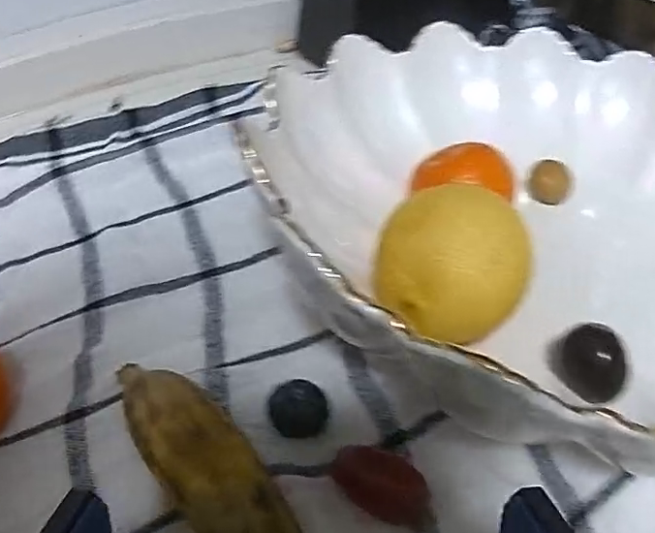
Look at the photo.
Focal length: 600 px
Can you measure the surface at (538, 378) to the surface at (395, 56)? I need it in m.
0.192
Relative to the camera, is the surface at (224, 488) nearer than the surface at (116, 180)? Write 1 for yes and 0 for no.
1
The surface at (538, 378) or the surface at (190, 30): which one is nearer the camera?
surface at (538, 378)
